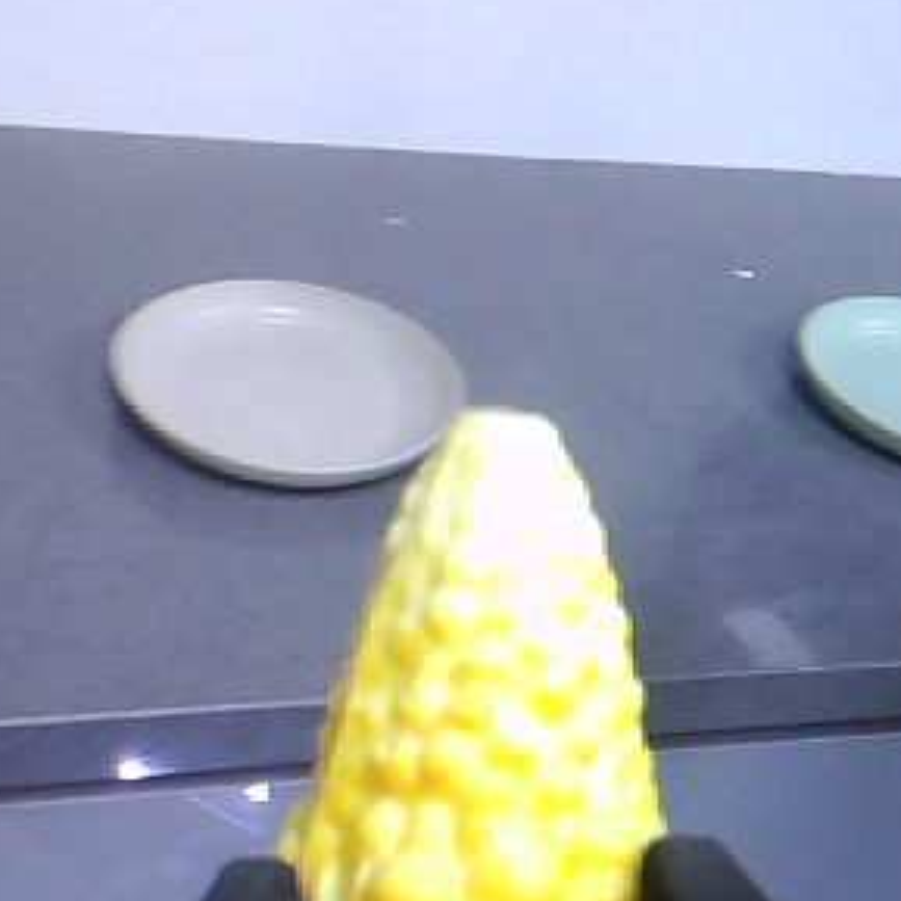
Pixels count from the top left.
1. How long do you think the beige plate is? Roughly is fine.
20 centimetres
